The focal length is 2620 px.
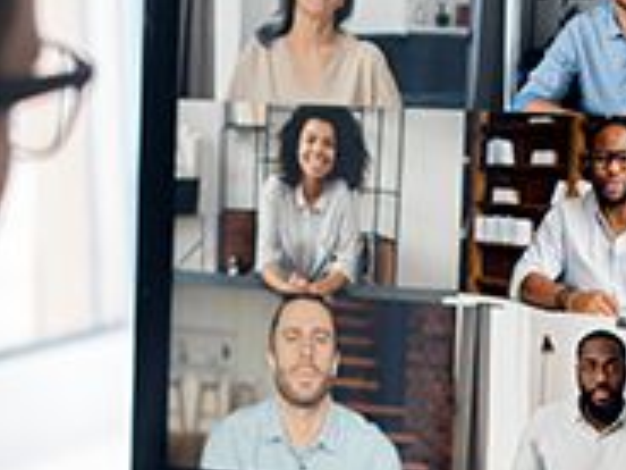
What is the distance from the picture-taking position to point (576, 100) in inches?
58.5

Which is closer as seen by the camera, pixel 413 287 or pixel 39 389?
pixel 413 287

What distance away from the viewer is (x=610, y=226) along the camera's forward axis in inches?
58.3

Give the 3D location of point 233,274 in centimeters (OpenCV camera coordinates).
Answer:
(-5, 2, 157)

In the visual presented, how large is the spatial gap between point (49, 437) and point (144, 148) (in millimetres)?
798

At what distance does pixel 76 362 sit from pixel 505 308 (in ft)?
2.98

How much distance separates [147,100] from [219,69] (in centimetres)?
5

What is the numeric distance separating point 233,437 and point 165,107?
0.20 metres

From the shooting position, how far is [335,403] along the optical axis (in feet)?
5.07

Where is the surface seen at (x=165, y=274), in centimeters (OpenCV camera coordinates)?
(-9, 2, 157)

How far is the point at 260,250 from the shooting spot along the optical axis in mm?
1562

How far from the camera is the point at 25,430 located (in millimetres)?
2297

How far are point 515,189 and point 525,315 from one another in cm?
7

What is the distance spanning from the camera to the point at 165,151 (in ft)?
5.15

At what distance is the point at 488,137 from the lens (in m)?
1.50

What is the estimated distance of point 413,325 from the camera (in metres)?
1.53

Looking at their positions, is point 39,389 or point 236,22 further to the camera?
point 39,389

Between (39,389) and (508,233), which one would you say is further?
(39,389)

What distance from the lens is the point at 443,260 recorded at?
1519 mm

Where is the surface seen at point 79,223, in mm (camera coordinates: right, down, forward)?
(-207, -11, 2330)

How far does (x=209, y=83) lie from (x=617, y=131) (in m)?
0.25
